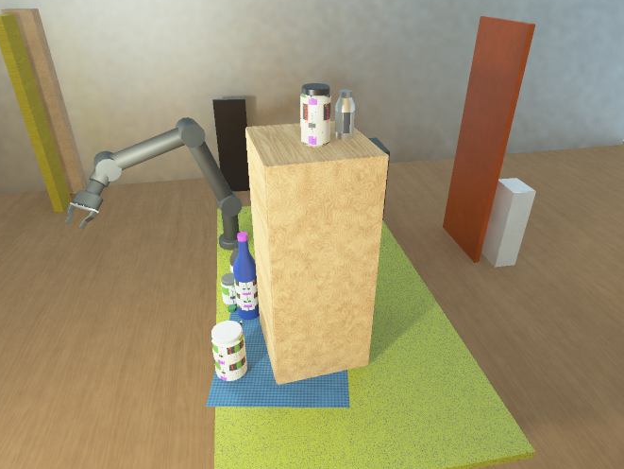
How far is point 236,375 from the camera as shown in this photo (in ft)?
3.959

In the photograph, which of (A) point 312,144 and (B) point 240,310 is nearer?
(A) point 312,144

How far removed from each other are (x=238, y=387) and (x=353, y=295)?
0.411 m

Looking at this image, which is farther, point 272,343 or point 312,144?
point 272,343

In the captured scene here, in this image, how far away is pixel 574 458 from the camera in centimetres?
171.5

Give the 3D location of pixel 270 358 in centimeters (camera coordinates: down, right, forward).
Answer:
(36.0, -12.1, 127.1)

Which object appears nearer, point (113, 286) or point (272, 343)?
point (272, 343)

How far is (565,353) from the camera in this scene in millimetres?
2206

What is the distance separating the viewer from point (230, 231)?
1781 mm

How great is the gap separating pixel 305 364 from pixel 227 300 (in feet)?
1.370

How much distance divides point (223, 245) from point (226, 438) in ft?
2.862

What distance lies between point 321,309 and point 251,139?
0.452 metres

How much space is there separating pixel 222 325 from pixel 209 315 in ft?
4.354

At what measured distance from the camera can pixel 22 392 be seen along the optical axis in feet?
6.562

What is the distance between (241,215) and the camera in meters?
2.071

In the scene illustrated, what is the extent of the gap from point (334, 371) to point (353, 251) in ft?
1.300

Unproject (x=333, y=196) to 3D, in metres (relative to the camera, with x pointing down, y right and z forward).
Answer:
(-0.084, 0.047, 0.960)

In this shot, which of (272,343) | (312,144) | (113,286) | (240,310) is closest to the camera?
(312,144)

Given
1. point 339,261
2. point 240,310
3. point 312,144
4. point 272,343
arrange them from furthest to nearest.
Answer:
point 240,310 → point 272,343 → point 339,261 → point 312,144

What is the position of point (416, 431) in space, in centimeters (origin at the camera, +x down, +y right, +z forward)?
(48.9, 26.0, 107.9)

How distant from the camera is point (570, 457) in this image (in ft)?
5.638

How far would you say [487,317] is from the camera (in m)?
2.444

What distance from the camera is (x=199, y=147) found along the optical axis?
1.566 metres
